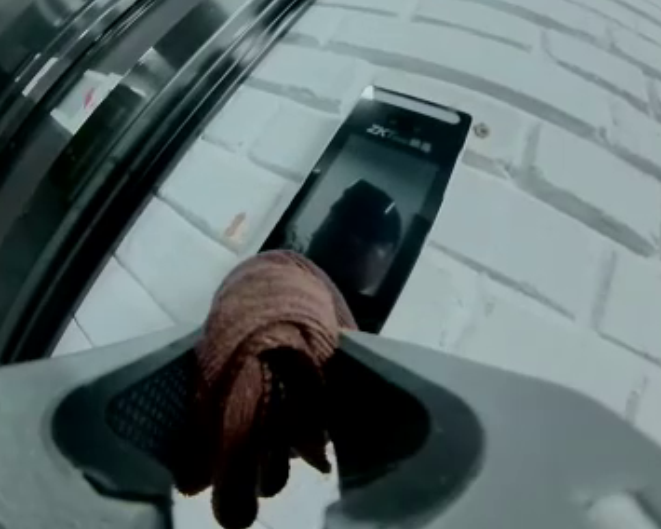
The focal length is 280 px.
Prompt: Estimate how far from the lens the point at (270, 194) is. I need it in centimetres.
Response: 18.3

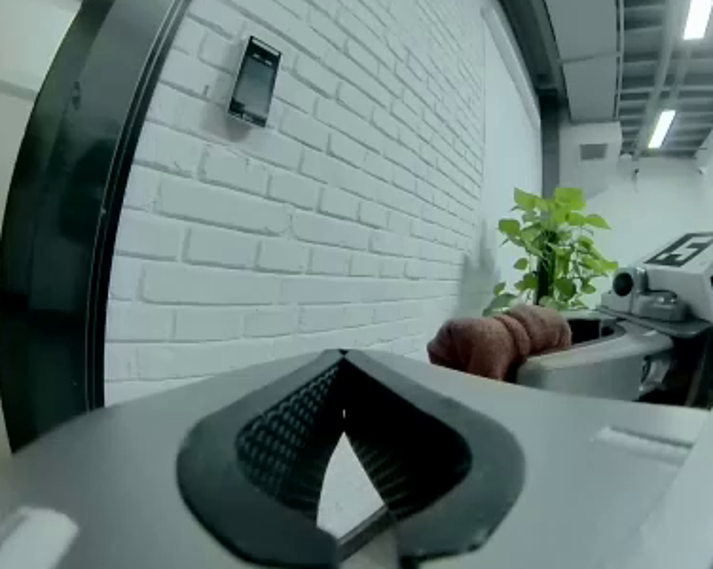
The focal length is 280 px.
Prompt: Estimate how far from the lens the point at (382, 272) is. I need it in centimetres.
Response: 79.4

